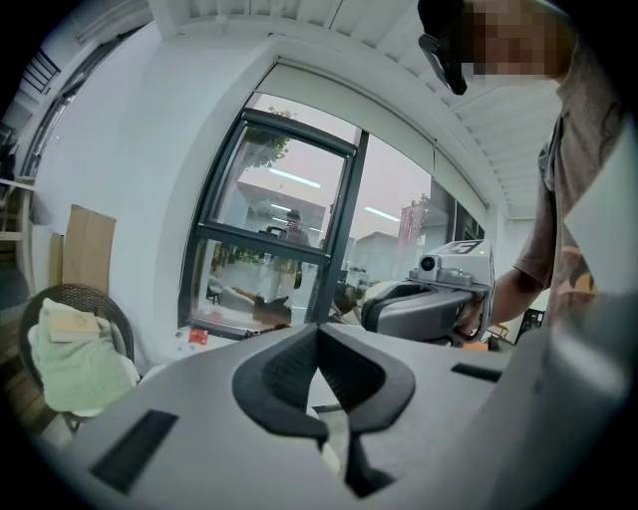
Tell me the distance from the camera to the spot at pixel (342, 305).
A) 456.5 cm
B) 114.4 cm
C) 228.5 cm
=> B
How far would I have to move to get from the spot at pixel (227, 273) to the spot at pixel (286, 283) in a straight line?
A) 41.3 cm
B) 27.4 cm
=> A
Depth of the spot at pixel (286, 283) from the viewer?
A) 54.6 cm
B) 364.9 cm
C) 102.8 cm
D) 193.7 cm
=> C
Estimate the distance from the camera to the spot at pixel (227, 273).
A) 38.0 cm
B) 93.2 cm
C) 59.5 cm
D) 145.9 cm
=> B
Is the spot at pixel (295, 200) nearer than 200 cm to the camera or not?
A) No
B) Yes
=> B
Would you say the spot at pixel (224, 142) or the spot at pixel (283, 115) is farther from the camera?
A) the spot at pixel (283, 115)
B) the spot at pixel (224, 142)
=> A
